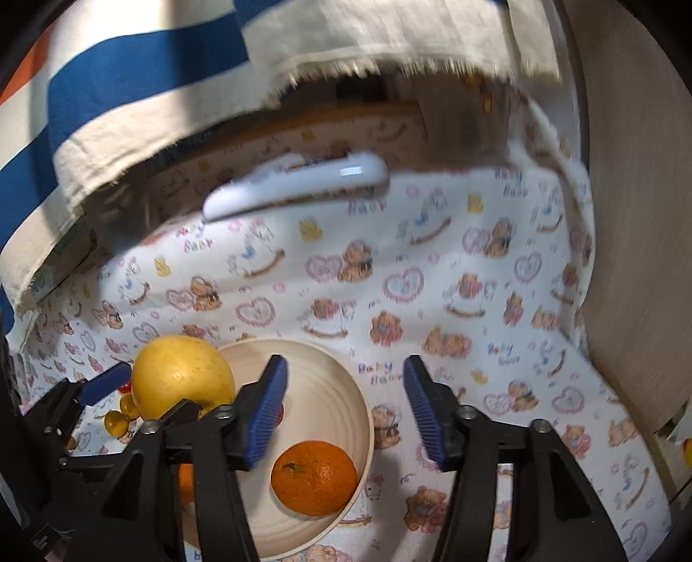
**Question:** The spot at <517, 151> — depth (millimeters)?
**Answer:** 211

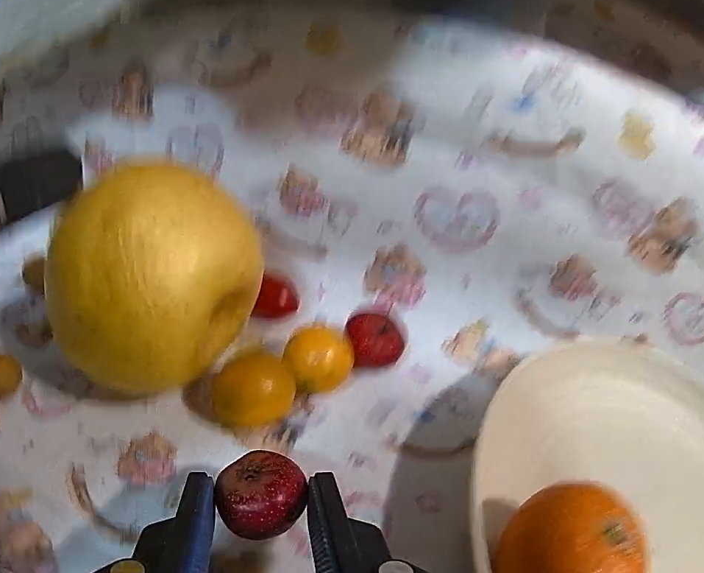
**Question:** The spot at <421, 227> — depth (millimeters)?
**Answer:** 201

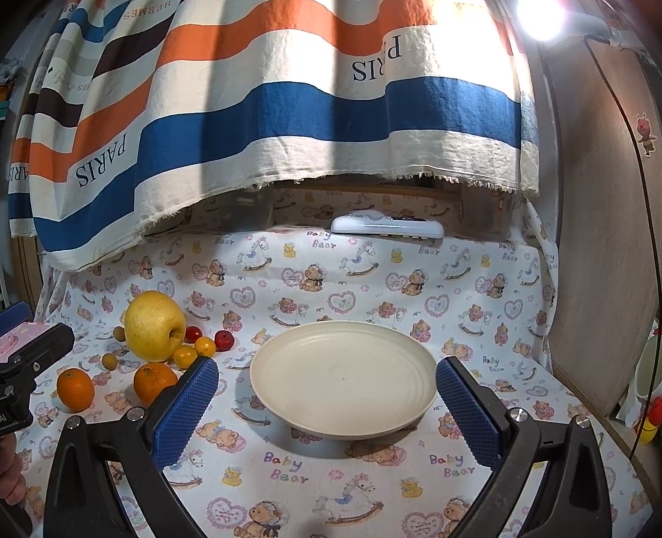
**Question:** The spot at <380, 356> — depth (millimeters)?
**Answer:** 299

